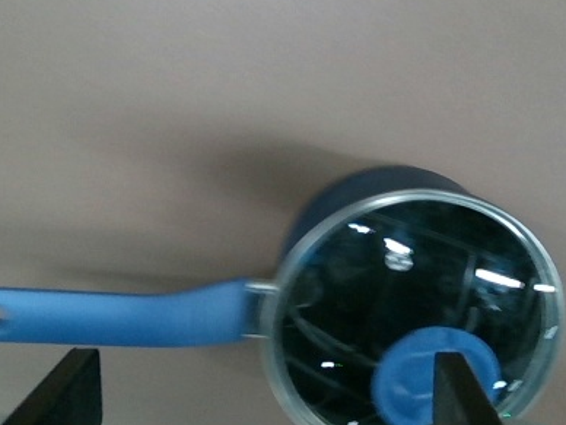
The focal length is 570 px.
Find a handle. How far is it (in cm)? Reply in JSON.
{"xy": [95, 313], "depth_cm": 28.5}
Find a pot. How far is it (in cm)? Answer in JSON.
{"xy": [419, 230], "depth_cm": 29.5}
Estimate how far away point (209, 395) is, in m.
0.404
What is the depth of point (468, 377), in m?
0.133
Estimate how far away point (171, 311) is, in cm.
30.1
